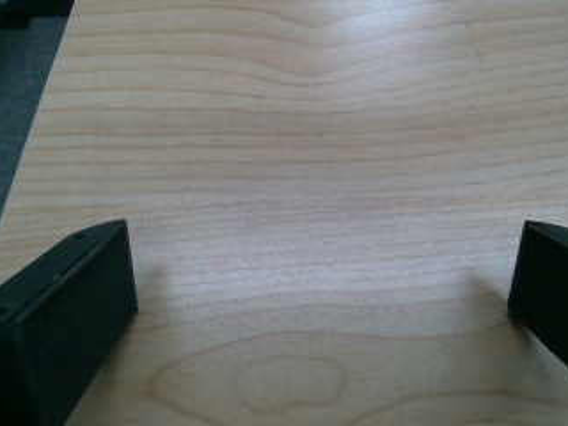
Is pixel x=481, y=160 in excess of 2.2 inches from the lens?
yes
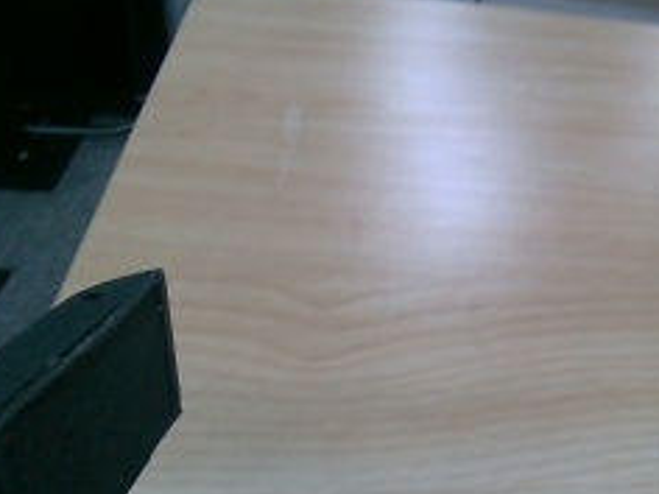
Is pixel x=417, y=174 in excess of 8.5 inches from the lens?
yes
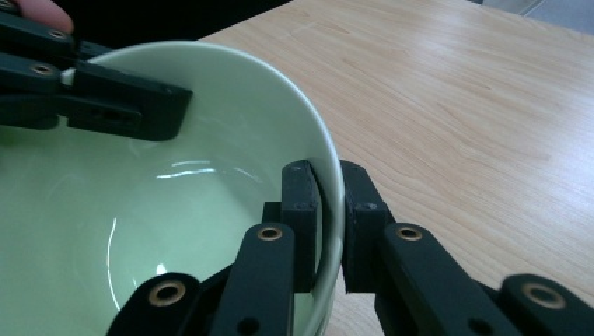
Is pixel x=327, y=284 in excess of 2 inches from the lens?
yes
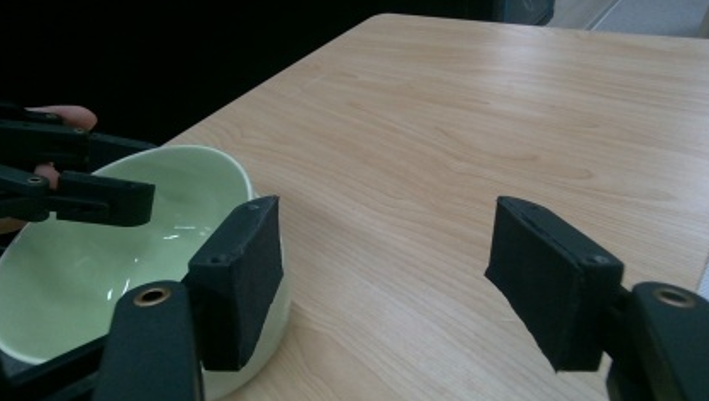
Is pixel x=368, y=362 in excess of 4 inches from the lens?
yes
